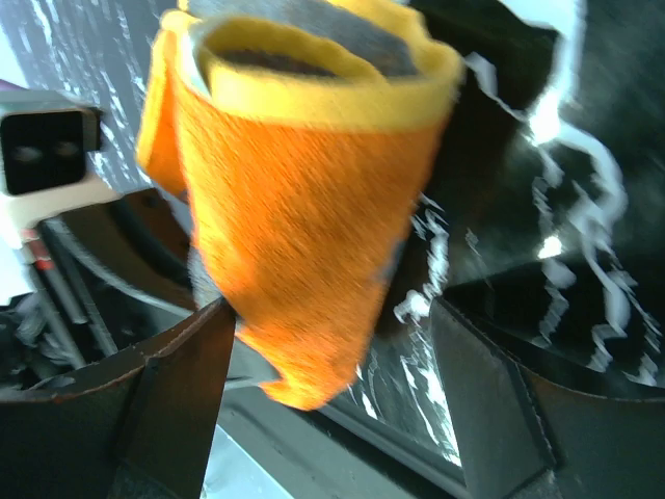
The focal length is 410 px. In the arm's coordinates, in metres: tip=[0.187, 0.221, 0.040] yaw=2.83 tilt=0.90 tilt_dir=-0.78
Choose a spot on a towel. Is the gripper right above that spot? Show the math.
Towel: pixel (294, 120)
Going straight down, the gripper lands at: (331, 307)
Offset right in the image: about 0.025 m (measured parallel to the ground, though from here the point appears left of the landing spot)
Offset up in the image: about 0.074 m
Image right, in the arm's axes = (cos(yaw), sin(yaw)) = (cos(2.83), sin(2.83)) = (-0.952, 0.307)
Image up, in the arm's axes = (-sin(yaw), cos(yaw)) = (-0.307, -0.952)
Move = offset right * image right + offset up * image up = 0.025 * (-0.952, 0.307) + 0.074 * (-0.307, -0.952) = (-0.047, -0.063) m
Target = tip + move = (0.187, 0.221) + (-0.047, -0.063) = (0.140, 0.158) m
Distance to move = sqrt((-0.047)^2 + (-0.063)^2) = 0.079 m
Lined up (within 0.02 m)? 0.079 >= 0.02, so no
